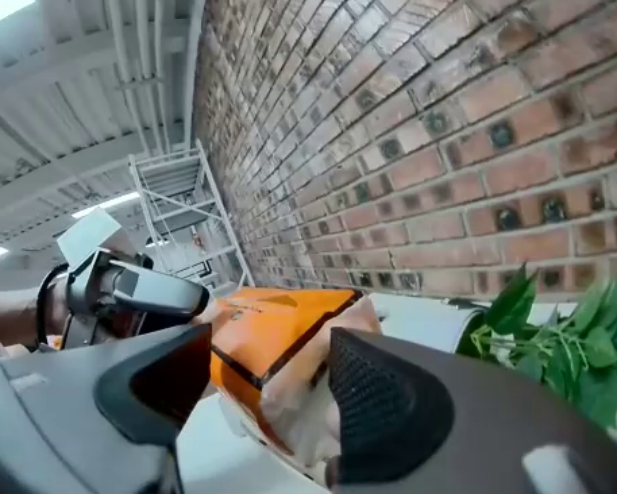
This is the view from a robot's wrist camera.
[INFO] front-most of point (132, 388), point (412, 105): point (132, 388)
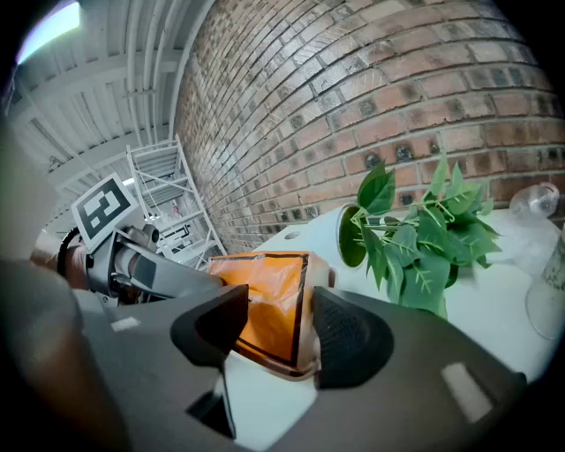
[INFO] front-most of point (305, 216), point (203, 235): point (305, 216)
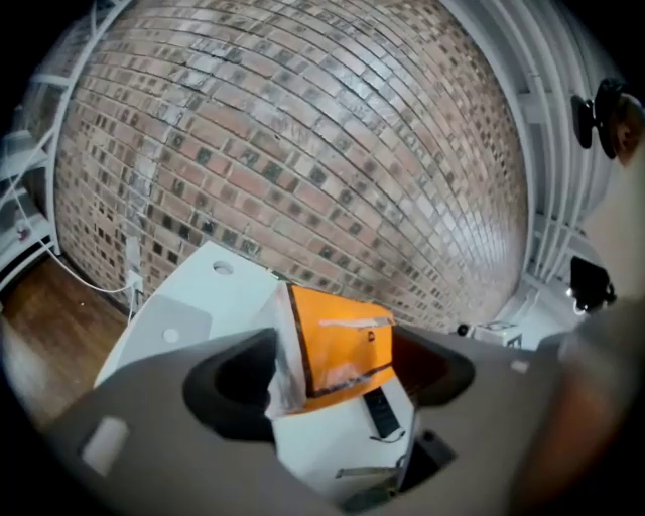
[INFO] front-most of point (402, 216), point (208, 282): point (208, 282)
